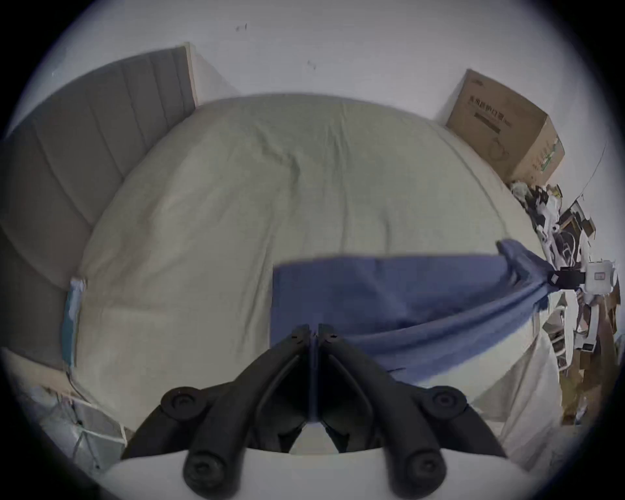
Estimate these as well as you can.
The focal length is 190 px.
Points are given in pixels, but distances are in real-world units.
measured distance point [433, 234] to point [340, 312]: 21.1 cm
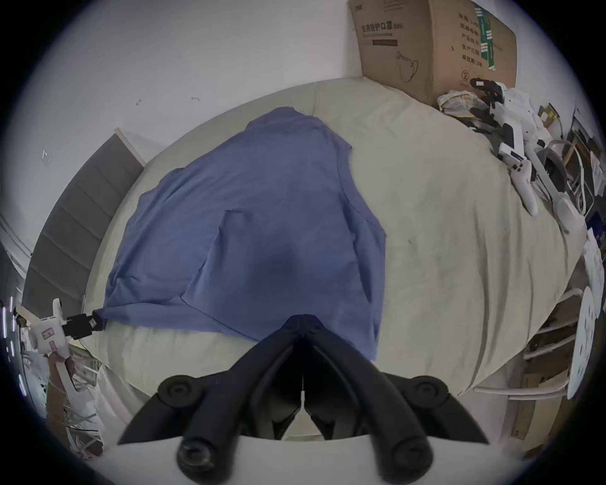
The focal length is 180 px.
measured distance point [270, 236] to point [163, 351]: 23.1 cm
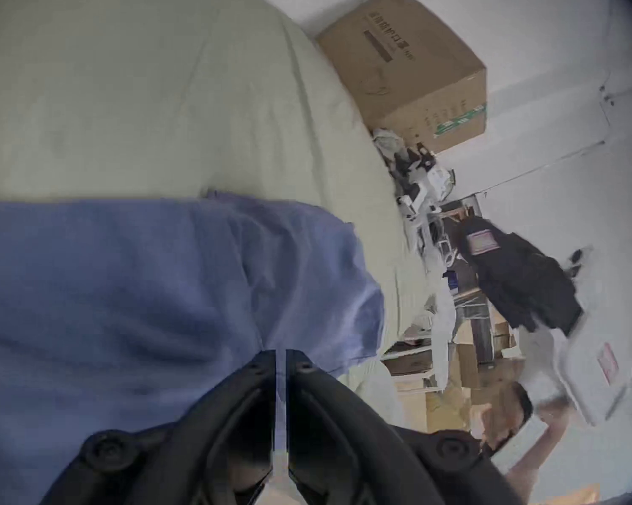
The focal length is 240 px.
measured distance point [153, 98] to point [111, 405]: 23.3 cm
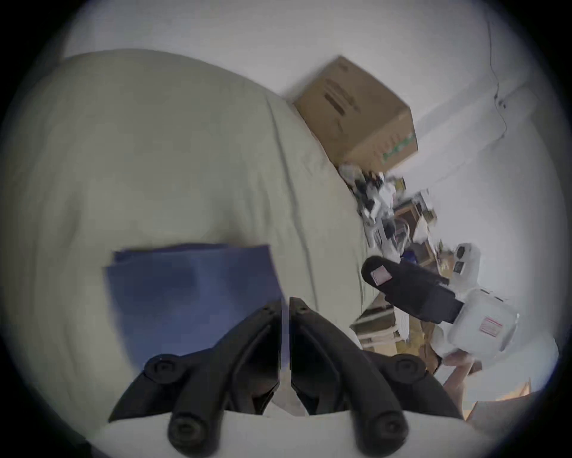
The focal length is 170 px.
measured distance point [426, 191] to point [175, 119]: 335.1 cm
